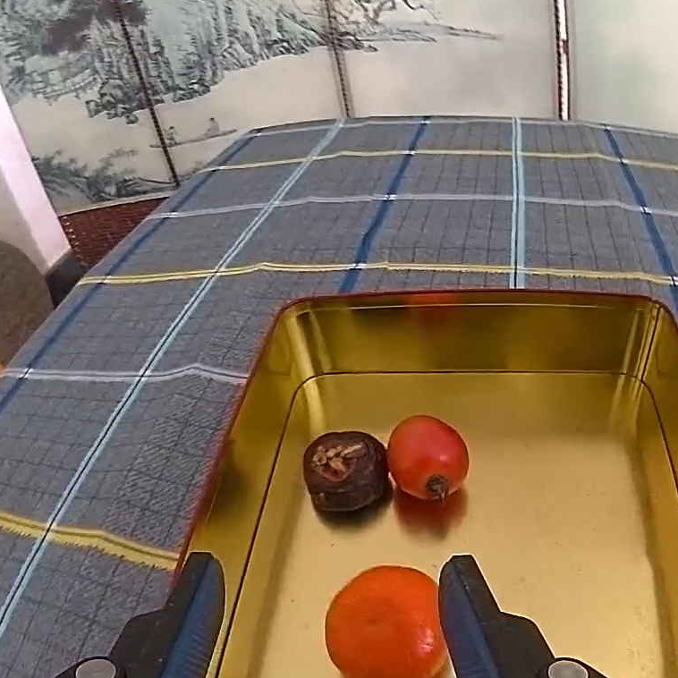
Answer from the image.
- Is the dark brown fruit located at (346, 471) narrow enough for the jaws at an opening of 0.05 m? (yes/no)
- Yes
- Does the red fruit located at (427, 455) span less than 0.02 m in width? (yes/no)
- No
